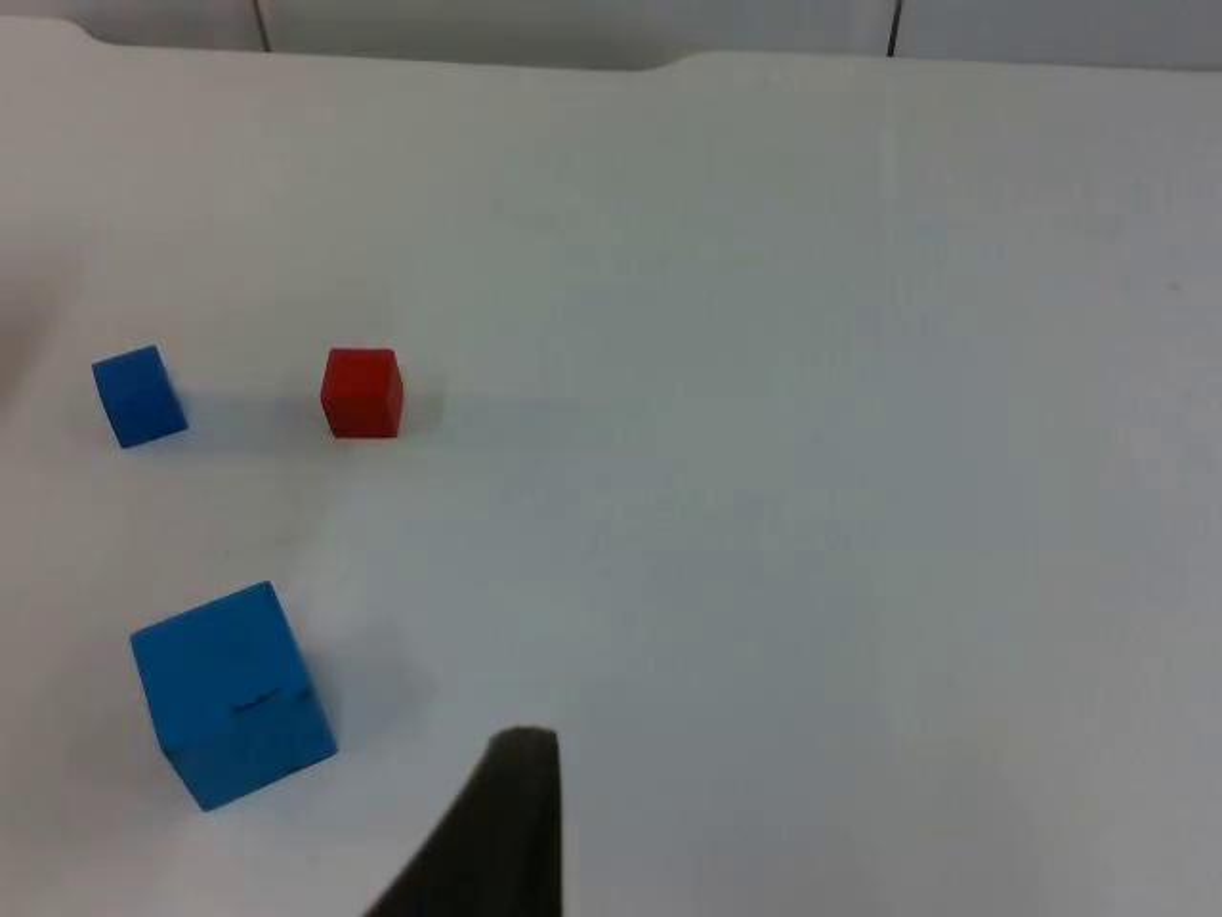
What width must the gripper clear to close on the small red cube at x=363, y=390?
a: 144 mm
b: 287 mm
c: 36 mm
d: 72 mm
c
Looking at this photo, what's the depth of the small blue cube at x=140, y=394?
a: 132 mm
b: 258 mm
c: 505 mm
d: 67 mm
c
The small red cube at x=363, y=390 — depth?
a: 709 mm
b: 502 mm
c: 1000 mm
d: 356 mm
b
